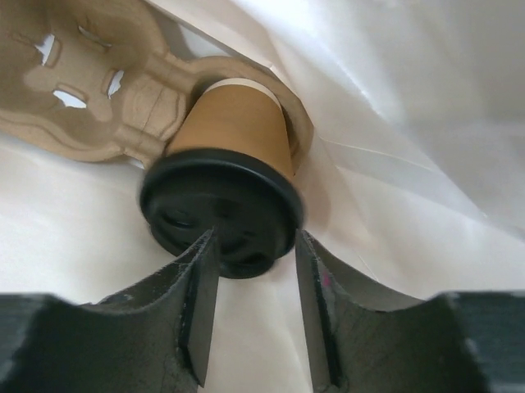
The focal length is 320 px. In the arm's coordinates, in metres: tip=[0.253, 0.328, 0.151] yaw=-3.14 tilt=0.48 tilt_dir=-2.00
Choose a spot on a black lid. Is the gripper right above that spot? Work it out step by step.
Black lid: at (198, 190)
Going straight down, the gripper lands at: (223, 156)
Error right in the picture ≈ -0.024 m
Error up in the picture ≈ 0.021 m (measured parallel to the ground, though from here the point appears below the landing spot)
Picture right, in the arm's axes = (cos(yaw), sin(yaw)) = (cos(-3.14), sin(-3.14)) = (-1.000, -0.002)
Picture up, in the arm's axes = (-sin(yaw), cos(yaw)) = (0.002, -1.000)
Move = error right × picture right + error up × picture up = -0.024 × (-1.000, -0.002) + 0.021 × (0.002, -1.000) = (0.024, -0.021) m
New position = tip + move = (0.253, 0.328) + (0.024, -0.021) = (0.277, 0.307) m
Distance to move = √(0.024² + (-0.021)²) = 0.032 m
Lined up (within 0.02 m)? 0.032 ≥ 0.02, so no
